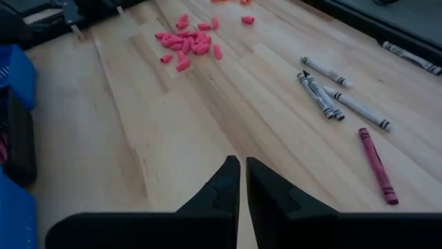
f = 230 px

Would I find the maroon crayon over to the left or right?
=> Right.
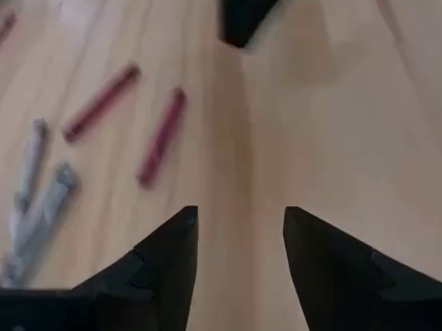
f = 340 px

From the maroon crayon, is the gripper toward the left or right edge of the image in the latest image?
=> Right.
